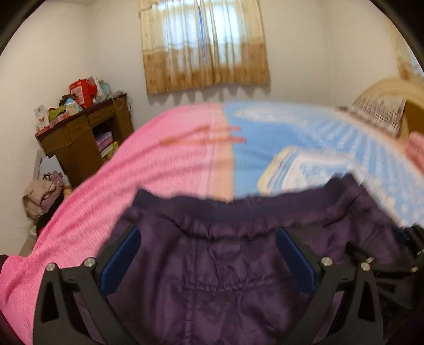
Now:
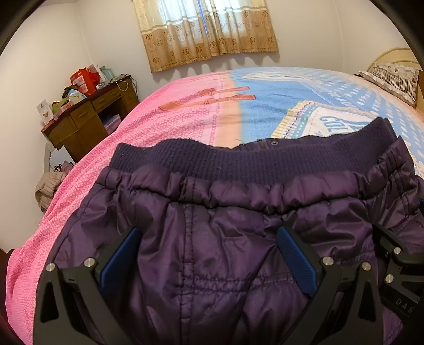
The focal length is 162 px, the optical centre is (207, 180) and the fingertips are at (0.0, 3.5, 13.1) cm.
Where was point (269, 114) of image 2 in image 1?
[257, 161]
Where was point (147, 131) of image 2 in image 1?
[150, 167]
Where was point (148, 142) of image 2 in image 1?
[153, 179]
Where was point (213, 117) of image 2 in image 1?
[209, 161]
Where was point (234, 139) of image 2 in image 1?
[227, 185]
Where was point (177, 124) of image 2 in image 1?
[178, 164]
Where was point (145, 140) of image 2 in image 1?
[150, 177]
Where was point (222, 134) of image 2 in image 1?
[217, 180]
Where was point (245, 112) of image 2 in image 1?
[237, 158]
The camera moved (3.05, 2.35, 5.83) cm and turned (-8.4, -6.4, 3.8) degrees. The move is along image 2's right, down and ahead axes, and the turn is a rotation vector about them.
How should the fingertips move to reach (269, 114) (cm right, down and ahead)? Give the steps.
Match in image 1: (257, 161)
Lens distortion: too large to triangulate
Depth by eye ≈ 28.5 cm
Right of the camera ≈ 12.3 cm
Down from the camera ≈ -13.1 cm
From the fingertips = (right, down, depth) - fingertips = (12.3, -13.1, 28.5) - (0.0, 3.5, 13.1) = (12.3, -16.6, 15.4) cm
Is that point where the fingertips would close? no
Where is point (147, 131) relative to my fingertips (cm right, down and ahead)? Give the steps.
Match in image 1: (150, 167)
Lens distortion: too large to triangulate
Depth by eye ≈ 31.9 cm
Right of the camera ≈ -12.8 cm
Down from the camera ≈ -10.5 cm
From the fingertips = (right, down, depth) - fingertips = (-12.8, -10.5, 31.9) - (0.0, 3.5, 13.1) = (-12.8, -14.0, 18.8) cm
Is that point where the fingertips would close? no
